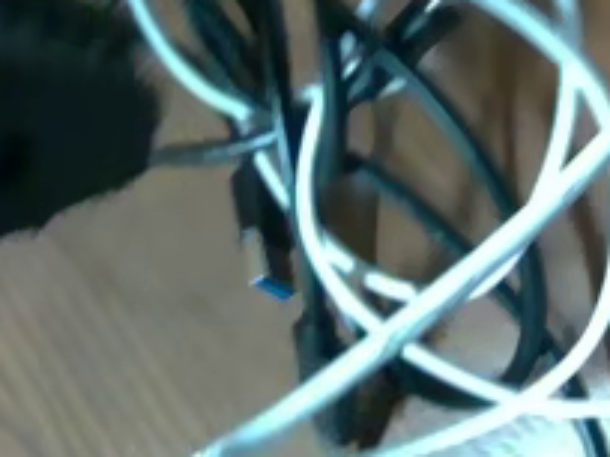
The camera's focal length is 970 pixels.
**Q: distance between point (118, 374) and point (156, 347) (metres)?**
Approx. 0.016 m

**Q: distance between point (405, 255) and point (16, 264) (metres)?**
Approx. 0.139 m

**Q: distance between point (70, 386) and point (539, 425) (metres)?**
Approx. 0.145 m

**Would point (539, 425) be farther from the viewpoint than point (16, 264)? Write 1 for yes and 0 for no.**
0

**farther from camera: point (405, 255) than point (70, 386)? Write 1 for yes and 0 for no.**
0

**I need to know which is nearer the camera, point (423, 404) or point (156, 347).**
Point (423, 404)

